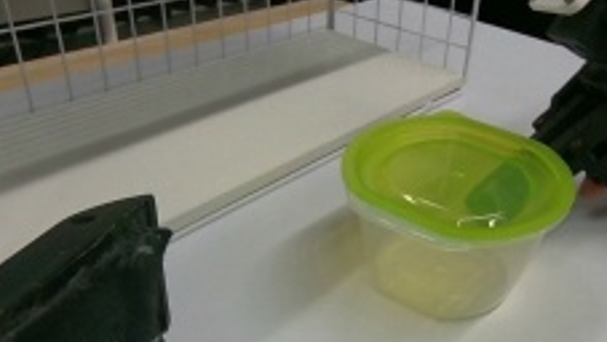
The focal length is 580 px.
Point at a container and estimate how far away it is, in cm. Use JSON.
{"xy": [458, 188], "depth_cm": 30.2}
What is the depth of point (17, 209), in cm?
28.6
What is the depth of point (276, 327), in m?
0.258
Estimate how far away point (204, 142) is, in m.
0.360
